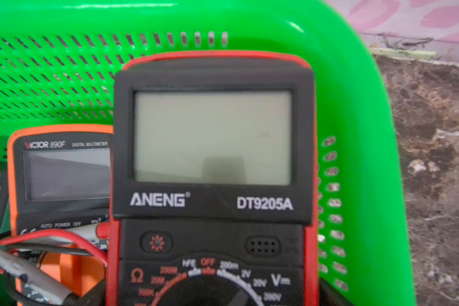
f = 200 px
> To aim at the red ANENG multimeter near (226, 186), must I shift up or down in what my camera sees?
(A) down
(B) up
B
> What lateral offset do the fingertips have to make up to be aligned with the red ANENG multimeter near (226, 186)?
5 millimeters right.
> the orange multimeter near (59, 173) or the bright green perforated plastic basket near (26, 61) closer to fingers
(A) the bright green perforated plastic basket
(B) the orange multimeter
B
